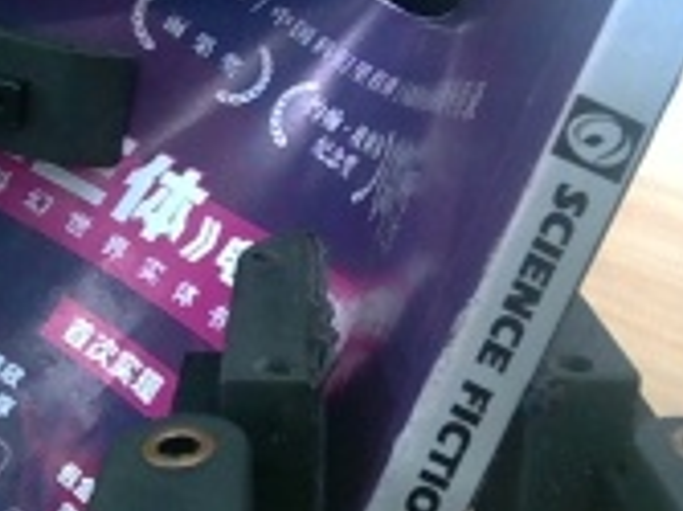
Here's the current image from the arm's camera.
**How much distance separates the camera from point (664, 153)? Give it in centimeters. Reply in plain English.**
Measured from the camera, point (664, 153) is 49.4 cm away.

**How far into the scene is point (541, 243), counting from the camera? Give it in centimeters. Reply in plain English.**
The distance from the camera to point (541, 243) is 7.1 cm.

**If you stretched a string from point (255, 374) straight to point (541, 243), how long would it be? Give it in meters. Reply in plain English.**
The distance of point (255, 374) from point (541, 243) is about 0.025 m.

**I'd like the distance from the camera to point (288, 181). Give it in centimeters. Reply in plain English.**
From the viewpoint of this photo, point (288, 181) is 17.1 cm away.

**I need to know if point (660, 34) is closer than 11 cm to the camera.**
Yes

